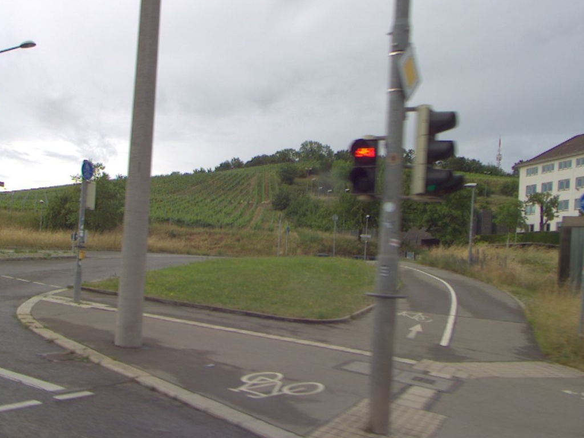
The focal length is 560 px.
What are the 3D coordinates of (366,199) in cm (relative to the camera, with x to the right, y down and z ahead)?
(73, -18, 575)

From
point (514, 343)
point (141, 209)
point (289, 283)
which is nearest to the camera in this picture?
point (141, 209)

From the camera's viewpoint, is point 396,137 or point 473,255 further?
point 473,255

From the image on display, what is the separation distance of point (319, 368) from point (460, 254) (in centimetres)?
2535

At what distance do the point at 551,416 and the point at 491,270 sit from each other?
18.4 metres

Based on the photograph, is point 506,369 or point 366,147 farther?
point 506,369

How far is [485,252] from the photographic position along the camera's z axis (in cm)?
2832

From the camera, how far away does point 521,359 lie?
10.2 m

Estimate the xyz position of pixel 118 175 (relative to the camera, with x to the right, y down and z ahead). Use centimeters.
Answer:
(-1315, -322, 4174)

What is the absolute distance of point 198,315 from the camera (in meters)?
12.1

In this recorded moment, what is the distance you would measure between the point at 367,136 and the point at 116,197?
127 feet

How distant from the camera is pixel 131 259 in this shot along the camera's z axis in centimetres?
824

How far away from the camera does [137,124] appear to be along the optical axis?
847 cm

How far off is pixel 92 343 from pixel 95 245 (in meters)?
30.7

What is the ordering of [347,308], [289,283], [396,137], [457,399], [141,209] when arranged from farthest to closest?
[289,283] → [347,308] → [141,209] → [457,399] → [396,137]

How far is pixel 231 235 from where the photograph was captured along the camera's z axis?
55.4 meters

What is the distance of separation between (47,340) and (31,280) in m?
8.82

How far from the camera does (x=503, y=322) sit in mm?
13794

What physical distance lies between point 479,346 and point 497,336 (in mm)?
1343

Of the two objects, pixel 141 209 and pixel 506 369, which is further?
pixel 506 369

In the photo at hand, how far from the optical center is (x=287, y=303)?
14297 mm

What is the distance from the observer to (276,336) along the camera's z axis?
33.6ft

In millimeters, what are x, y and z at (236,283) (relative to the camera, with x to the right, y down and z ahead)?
(-1758, 1965, 17595)
